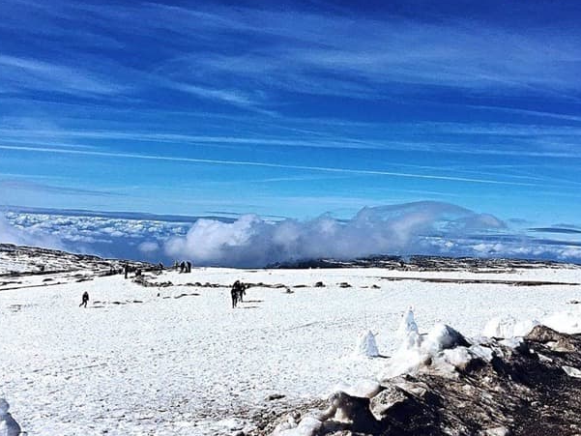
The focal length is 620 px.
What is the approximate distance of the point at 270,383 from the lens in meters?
18.2

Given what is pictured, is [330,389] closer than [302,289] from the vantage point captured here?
Yes

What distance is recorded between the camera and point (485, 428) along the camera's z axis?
12198 mm

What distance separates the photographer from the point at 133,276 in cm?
7626

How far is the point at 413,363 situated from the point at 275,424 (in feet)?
16.8

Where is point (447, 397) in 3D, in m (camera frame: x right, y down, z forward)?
(3.47, 3.99, 13.49)

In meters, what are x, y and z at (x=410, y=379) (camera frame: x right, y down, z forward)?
(2.83, 3.81, 14.40)

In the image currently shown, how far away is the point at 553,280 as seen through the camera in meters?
71.3

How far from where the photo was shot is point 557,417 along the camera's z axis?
13209mm

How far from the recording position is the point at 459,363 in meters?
15.4

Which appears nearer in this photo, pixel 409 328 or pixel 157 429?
pixel 157 429

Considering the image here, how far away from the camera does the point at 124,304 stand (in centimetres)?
4870

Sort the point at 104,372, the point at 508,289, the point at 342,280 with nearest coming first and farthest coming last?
the point at 104,372 → the point at 508,289 → the point at 342,280

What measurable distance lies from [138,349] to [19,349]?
17.1 ft

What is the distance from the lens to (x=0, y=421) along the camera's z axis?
12.8 m

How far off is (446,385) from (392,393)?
2774 mm

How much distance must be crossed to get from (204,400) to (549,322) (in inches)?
706

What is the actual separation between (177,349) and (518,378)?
14.8 m

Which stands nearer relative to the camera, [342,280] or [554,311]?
[554,311]

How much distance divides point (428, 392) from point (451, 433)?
1.55 m

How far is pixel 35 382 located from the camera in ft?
65.0

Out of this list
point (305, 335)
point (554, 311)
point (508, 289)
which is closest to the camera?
point (305, 335)

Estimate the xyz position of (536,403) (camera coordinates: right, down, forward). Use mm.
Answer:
(5772, 4372, 14185)
